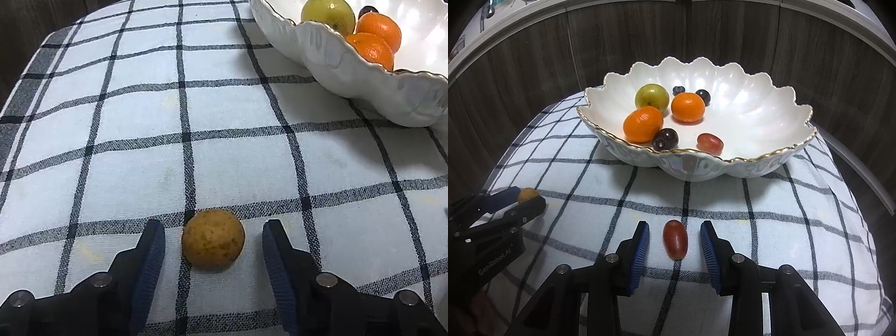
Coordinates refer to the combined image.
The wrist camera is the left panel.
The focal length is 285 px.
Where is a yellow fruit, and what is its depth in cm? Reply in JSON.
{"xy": [213, 244], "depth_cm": 10.8}
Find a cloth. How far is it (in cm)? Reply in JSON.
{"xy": [142, 98], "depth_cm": 19.4}
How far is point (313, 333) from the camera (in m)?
0.061
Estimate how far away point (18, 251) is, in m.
0.121
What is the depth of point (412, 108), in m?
0.124
